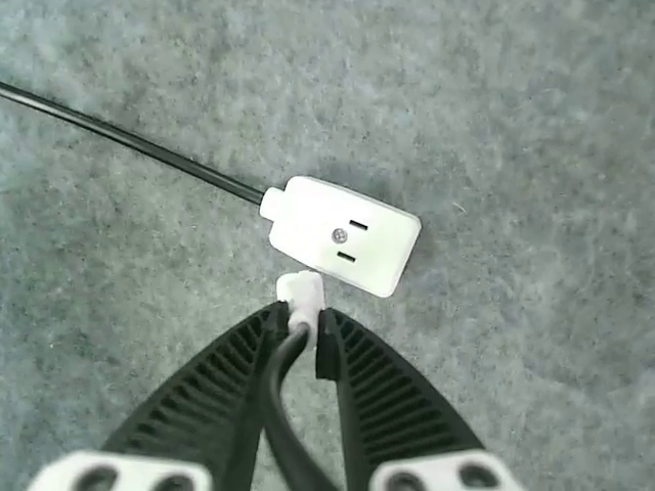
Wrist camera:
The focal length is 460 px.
Camera distance of the spot at pixel 28,389? (Unit: cm) Digits only. -> 20.0
How far is the spot at pixel 516,212 to the spot at pixel 444,163? (Unit: cm) Digits only. -> 3.3
Give the depth of the spot at pixel 444,163 relative to the camera. (Unit: cm) Digits only. -> 17.4
Give me the depth of the spot at pixel 535,189. (Unit: cm) Digits only. -> 17.3
What's the depth to the spot at pixel 493,400? (Unit: cm) Digits only. -> 18.6
